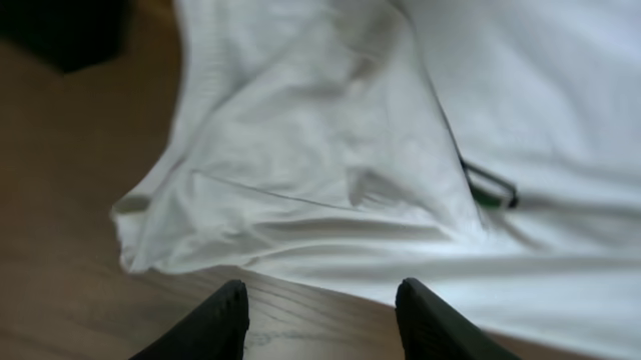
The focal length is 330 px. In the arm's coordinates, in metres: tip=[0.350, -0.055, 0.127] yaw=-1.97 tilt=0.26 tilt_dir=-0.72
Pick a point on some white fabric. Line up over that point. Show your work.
White fabric: pixel (303, 186)
Where the gripper would land: (306, 190)
Error right in the picture ≈ -0.002 m
Error up in the picture ≈ 0.004 m
Picture right, in the arm's axes = (cos(yaw), sin(yaw)) = (cos(-1.97), sin(-1.97)) = (-0.389, -0.921)
Picture up, in the arm's axes = (-sin(yaw), cos(yaw)) = (0.921, -0.389)
Move = error right * picture right + error up * picture up = -0.002 * (-0.389, -0.921) + 0.004 * (0.921, -0.389) = (0.004, 0.000) m
New position = tip + move = (0.350, -0.055) + (0.004, 0.000) = (0.354, -0.055) m
Length of the move = sqrt(0.004^2 + 0.000^2) = 0.004 m
Lined up to begin with (within 0.02 m)? 0.004 < 0.02, so yes
